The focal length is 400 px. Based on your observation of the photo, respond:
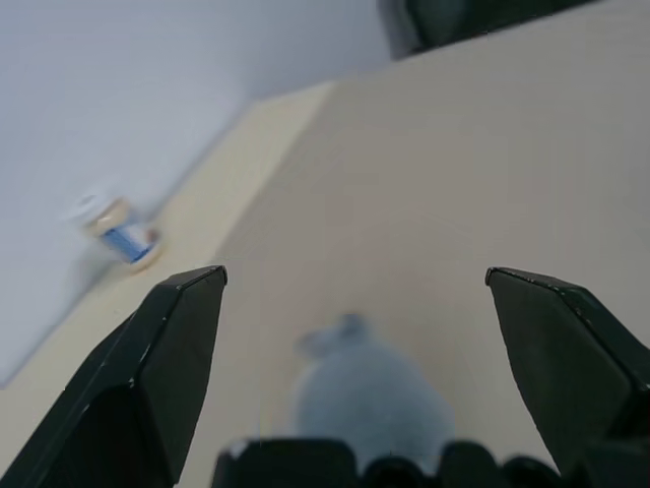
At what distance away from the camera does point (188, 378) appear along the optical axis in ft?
0.24

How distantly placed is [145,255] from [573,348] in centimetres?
50.8

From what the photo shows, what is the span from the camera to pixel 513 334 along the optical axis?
9.2 centimetres

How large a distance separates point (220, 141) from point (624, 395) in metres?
0.74

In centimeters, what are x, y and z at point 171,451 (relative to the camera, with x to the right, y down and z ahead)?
(-2.6, 3.5, 6.7)

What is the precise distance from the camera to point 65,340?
0.50 meters

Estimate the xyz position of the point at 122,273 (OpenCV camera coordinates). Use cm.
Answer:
(-27.6, 4.0, 54.5)

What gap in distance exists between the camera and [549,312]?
77 millimetres

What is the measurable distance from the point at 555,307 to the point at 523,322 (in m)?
0.01

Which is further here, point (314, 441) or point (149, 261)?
point (149, 261)

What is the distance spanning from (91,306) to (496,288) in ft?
1.81

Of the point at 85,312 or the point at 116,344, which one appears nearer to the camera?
the point at 116,344

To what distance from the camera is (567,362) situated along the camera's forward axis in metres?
0.07

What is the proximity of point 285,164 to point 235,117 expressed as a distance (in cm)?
28.2

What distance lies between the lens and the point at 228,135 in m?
0.74

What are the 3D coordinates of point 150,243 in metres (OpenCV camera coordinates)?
(-0.221, -0.002, 0.507)

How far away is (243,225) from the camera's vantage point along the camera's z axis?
0.47 meters

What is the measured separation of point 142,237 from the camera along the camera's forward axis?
1.631 ft

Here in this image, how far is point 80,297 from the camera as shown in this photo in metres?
0.54

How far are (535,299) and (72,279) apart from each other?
1.935 feet

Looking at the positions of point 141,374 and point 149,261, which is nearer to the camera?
point 141,374
